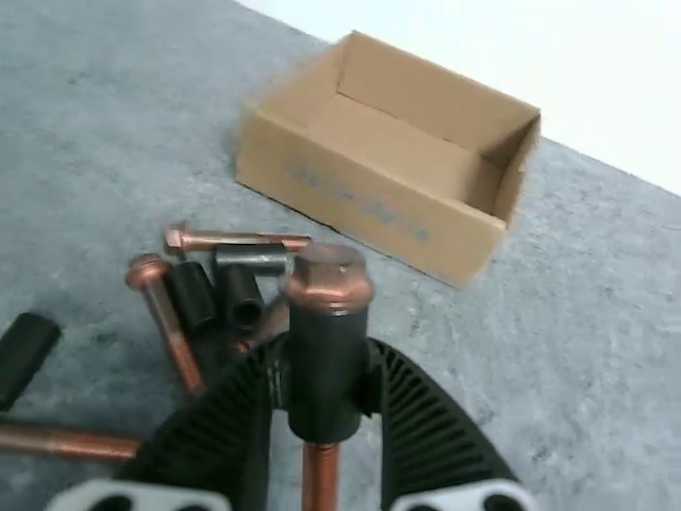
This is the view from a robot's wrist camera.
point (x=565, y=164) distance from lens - 399 mm
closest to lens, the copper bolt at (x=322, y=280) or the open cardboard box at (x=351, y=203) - the copper bolt
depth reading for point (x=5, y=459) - 166 mm
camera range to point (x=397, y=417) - 95 mm
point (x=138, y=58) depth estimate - 359 mm
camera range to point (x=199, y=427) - 87 mm
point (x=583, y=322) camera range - 277 mm
